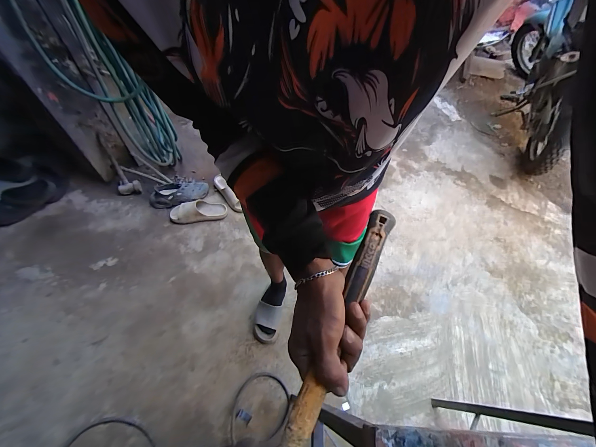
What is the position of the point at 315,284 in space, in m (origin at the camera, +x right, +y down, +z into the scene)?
(0.018, 0.064, 0.270)

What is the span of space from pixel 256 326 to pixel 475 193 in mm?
1538

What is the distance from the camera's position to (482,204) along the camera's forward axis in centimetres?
158.3

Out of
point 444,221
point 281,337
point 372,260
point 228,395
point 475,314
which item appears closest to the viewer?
point 372,260

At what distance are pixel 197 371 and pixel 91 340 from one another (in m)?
0.445

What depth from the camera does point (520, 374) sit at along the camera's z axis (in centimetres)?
107.6

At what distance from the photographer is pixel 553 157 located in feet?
4.702

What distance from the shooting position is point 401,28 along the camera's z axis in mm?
176

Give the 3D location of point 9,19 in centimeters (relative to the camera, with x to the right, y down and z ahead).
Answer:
(-104.9, -74.4, 94.1)

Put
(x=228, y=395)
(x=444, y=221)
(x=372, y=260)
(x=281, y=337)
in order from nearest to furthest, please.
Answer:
(x=372, y=260), (x=228, y=395), (x=281, y=337), (x=444, y=221)

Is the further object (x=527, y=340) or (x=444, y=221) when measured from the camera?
(x=444, y=221)

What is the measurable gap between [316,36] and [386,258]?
4.226 feet

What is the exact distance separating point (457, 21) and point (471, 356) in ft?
4.397

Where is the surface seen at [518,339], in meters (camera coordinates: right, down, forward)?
(0.986, 0.520, 1.155)

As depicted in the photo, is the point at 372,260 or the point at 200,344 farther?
the point at 200,344

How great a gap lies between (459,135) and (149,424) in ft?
8.093

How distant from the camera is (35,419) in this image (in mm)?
852

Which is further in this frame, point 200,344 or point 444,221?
point 444,221

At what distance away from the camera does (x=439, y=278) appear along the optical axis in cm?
131.7

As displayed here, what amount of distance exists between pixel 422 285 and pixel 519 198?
3.192 feet

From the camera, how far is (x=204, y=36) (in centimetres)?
17.6

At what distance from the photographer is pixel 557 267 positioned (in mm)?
1342

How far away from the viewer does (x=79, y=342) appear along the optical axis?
991 mm
